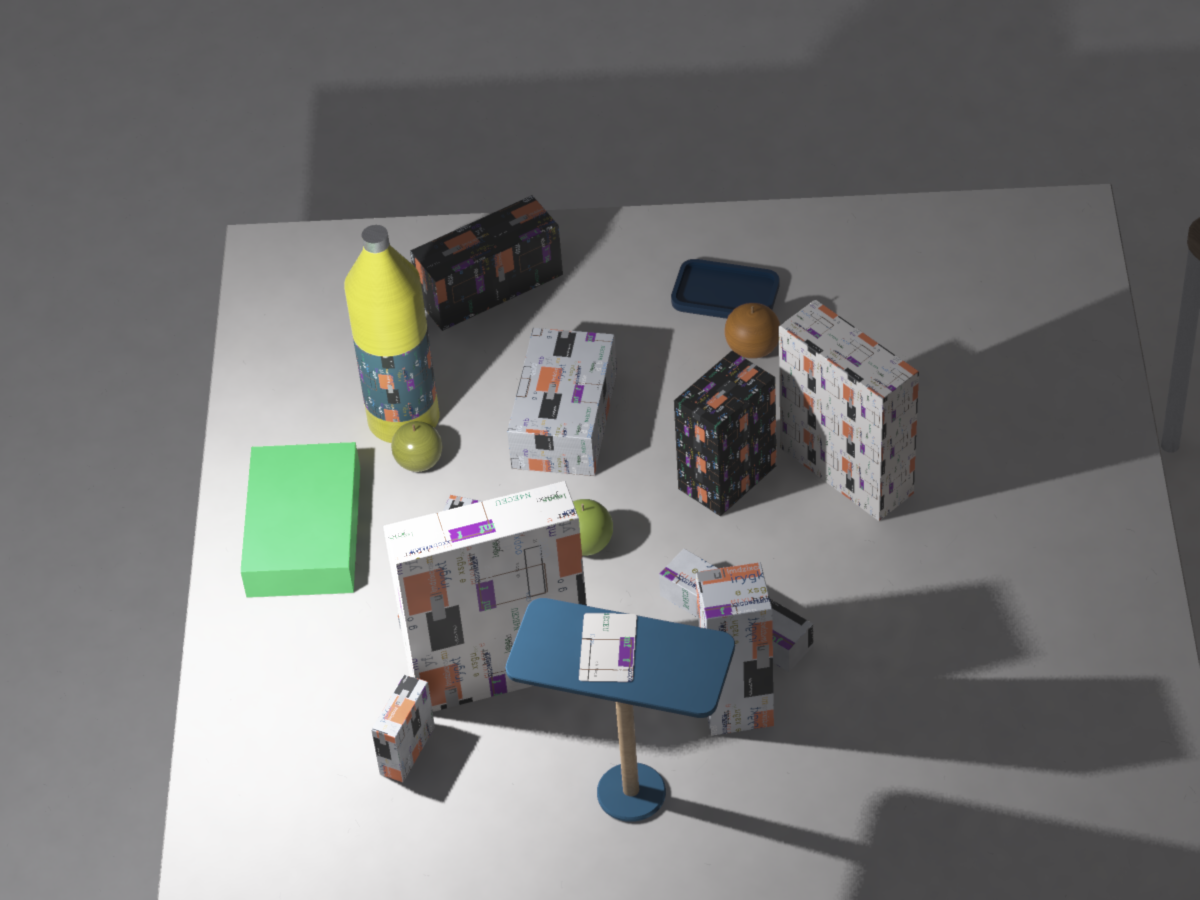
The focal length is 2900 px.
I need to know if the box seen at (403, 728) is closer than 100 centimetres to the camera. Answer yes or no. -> No.
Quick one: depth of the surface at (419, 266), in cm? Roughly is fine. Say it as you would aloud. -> Three hundred fifty-seven centimetres.
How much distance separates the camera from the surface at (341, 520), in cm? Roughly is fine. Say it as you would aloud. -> Three hundred thirty-five centimetres.
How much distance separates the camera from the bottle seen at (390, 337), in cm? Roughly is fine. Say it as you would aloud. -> Three hundred thirty-five centimetres.
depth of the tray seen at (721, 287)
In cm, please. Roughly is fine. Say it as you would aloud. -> Three hundred sixty-three centimetres.
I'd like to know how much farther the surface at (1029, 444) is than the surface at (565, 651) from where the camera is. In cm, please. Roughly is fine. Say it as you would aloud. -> Forty-eight centimetres.
